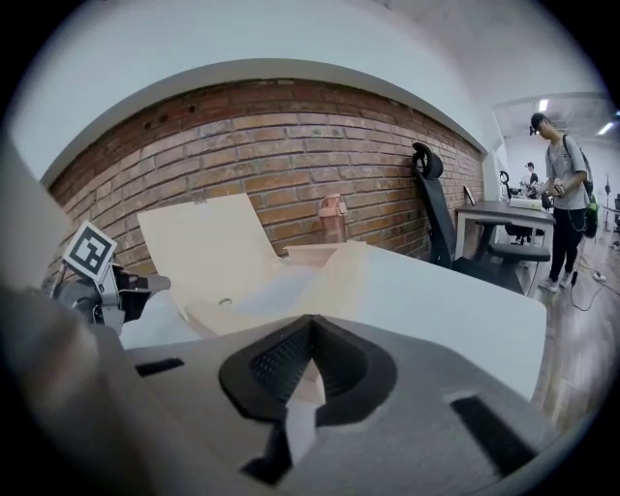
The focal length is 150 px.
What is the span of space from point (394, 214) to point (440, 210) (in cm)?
25.6

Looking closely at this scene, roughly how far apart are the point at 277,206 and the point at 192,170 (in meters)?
0.323

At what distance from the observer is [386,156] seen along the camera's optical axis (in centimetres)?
60.7

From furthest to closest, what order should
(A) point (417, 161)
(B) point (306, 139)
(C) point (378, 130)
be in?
(A) point (417, 161), (C) point (378, 130), (B) point (306, 139)

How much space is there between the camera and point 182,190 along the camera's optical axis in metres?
0.374

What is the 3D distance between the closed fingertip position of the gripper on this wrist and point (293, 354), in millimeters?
32

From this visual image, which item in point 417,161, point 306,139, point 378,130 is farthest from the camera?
point 417,161

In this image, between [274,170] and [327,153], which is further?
[327,153]

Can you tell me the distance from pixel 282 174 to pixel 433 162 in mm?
649

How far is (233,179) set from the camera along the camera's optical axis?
0.428m

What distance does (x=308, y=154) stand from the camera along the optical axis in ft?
1.618

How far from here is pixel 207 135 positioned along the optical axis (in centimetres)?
36.4

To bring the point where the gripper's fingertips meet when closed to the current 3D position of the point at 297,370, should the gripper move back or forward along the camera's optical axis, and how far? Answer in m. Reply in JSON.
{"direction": "back", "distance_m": 0.022}

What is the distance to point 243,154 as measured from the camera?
422 millimetres

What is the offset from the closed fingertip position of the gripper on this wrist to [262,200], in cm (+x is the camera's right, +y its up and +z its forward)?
(-16.7, 20.3, 36.6)

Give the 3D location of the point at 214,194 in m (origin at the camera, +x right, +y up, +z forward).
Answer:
(-0.325, 0.164, 0.415)

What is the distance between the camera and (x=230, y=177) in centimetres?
42.2

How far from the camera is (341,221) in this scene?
455 millimetres

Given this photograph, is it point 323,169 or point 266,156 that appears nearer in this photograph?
point 266,156

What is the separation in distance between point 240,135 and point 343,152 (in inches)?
15.61

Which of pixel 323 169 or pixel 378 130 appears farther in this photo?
pixel 378 130

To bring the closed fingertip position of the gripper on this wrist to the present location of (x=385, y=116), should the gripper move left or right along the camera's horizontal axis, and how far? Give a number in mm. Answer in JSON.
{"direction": "right", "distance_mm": 381}

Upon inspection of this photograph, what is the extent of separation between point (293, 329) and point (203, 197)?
517 millimetres

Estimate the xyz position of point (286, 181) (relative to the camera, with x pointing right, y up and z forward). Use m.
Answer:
(-0.095, 0.220, 0.487)

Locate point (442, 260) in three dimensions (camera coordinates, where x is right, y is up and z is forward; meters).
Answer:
(0.601, -0.075, 0.546)

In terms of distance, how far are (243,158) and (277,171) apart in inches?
4.96

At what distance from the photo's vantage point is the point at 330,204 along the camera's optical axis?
44.0 cm
